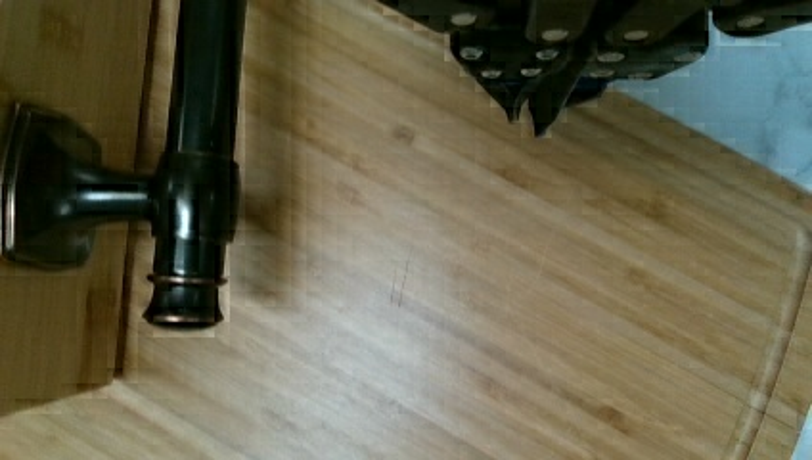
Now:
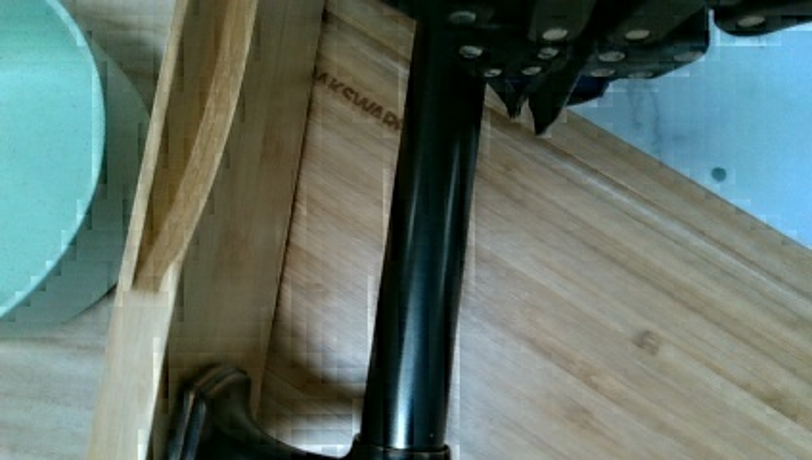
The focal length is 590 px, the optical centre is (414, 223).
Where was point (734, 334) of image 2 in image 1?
[475, 123]
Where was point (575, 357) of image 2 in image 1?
[346, 149]
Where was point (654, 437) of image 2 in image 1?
[409, 207]
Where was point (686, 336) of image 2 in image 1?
[436, 126]
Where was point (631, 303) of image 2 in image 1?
[391, 103]
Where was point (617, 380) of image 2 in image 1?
[380, 164]
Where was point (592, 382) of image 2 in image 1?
[360, 167]
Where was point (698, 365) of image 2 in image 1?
[445, 149]
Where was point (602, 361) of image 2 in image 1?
[367, 150]
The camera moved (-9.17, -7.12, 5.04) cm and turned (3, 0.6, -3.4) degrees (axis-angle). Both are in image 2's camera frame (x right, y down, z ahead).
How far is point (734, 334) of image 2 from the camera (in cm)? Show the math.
Same point in image 1: (475, 123)
Lens distortion: small
With the camera's turn undone = (475, 123) rotated by (-3, -0.6, 3.4) degrees = (473, 158)
Shift in x = 473 − 734 = -261 px
Pixels from centre = 473 − 414 = 59 px
Depth = (focal length × move right − pixels from centre × move ahead) ÷ shift = (590 × (-9.17) − 59 × 5.04) ÷ (-261) = (-5410.3 − 297.36) ÷ (-261) = -5707.66 ÷ (-261) = 21.9 cm
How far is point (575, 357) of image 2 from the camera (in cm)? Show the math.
Same point in image 1: (346, 149)
Lens distortion: small
With the camera's turn undone = (346, 149) rotated by (-3, -0.6, 3.4) degrees = (344, 176)
Shift in x = 344 − 575 = -231 px
Pixels from centre = 344 − 414 = -70 px
Depth = (focal length × move right − pixels from centre × move ahead) ÷ shift = (590 × (-9.17) − (-70) × 5.04) ÷ (-231) = (-5410.3 − (-352.8)) ÷ (-231) = -5057.5 ÷ (-231) = 21.9 cm
